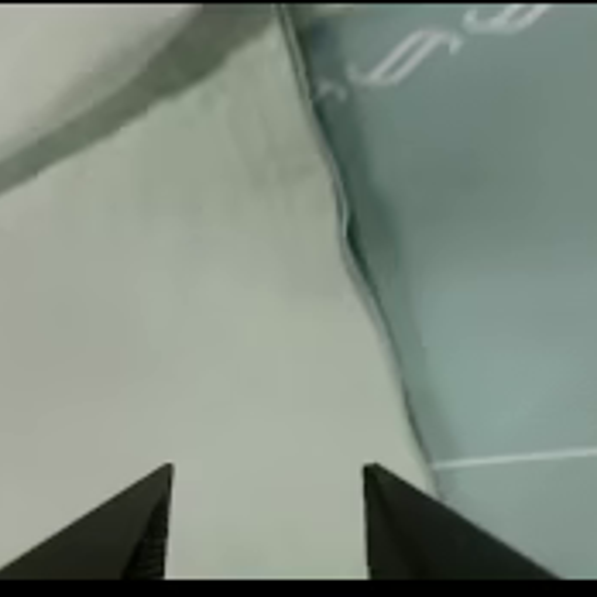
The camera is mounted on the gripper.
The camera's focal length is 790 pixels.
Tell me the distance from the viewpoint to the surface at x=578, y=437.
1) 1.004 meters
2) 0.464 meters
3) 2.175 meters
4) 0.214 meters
4
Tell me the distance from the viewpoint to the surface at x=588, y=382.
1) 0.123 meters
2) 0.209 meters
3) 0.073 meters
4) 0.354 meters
2
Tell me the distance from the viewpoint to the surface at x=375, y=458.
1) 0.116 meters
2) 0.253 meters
2
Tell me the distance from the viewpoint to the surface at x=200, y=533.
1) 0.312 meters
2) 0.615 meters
1
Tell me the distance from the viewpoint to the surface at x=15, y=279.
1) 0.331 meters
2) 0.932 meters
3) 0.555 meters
1
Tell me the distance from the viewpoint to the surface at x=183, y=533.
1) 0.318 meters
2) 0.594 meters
1
